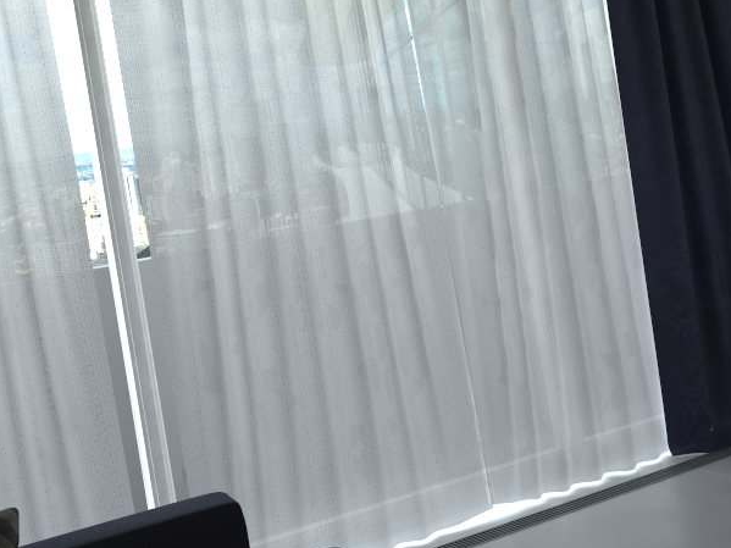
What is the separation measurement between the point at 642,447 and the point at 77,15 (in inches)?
110

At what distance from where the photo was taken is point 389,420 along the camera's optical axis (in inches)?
158

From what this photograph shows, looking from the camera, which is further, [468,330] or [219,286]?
[468,330]

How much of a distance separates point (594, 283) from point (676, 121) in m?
0.84

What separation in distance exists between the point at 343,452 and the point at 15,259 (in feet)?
4.35

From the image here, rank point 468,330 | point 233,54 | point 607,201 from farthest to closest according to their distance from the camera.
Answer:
point 607,201 → point 468,330 → point 233,54

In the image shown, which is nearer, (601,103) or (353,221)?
(353,221)

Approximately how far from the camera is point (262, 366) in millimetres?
3837

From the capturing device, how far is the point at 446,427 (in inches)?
161

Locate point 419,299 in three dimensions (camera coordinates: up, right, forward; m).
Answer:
(-0.09, 0.20, 4.08)

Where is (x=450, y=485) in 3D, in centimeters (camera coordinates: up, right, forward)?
(-78, 32, 409)

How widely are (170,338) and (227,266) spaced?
31 cm

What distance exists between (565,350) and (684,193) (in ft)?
2.99

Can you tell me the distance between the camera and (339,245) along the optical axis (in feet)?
12.7

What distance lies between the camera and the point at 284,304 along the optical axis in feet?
12.6

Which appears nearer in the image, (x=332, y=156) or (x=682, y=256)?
(x=332, y=156)

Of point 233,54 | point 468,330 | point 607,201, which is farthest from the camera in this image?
point 607,201

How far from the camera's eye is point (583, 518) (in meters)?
3.99

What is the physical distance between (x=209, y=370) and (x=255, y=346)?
202 mm

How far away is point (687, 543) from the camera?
3558mm

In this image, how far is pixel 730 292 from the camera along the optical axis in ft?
15.3

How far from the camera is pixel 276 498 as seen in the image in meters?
3.86

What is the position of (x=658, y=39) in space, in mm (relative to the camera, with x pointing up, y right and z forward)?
(991, 1242, 4448)
